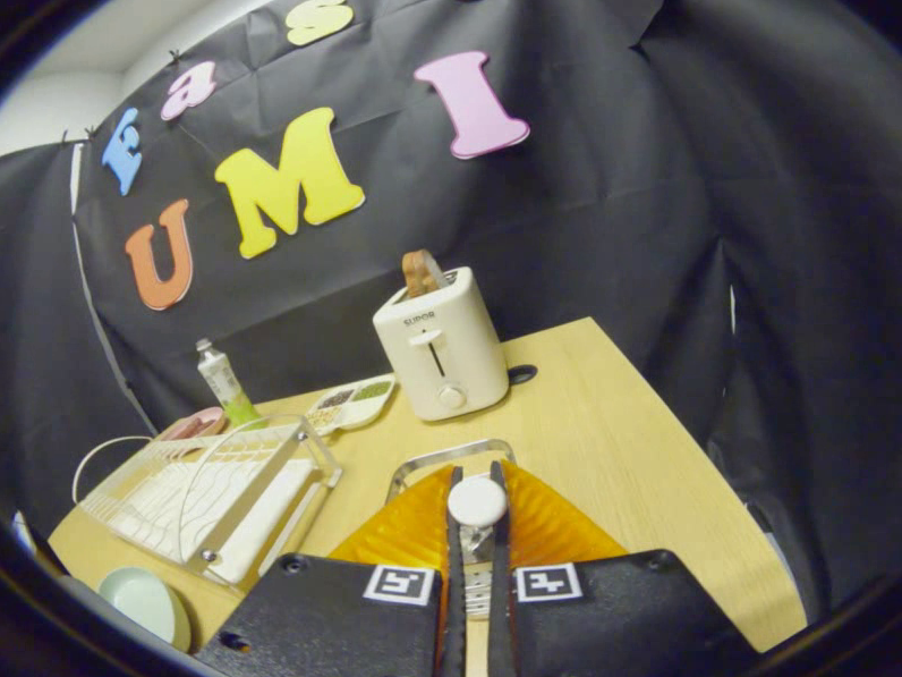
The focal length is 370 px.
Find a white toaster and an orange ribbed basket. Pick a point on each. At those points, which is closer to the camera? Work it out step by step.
White toaster: at (441, 347), depth ≈ 38.8 cm
Orange ribbed basket: at (413, 533), depth ≈ 9.2 cm
Comparison: 9.2 < 38.8
Closer to the camera: orange ribbed basket
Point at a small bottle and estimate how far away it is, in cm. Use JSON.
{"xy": [223, 380], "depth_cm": 52.5}
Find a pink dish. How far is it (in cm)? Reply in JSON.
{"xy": [192, 426], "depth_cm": 58.0}
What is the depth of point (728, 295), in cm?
67.4
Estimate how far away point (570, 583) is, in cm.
6.0
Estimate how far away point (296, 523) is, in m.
0.25
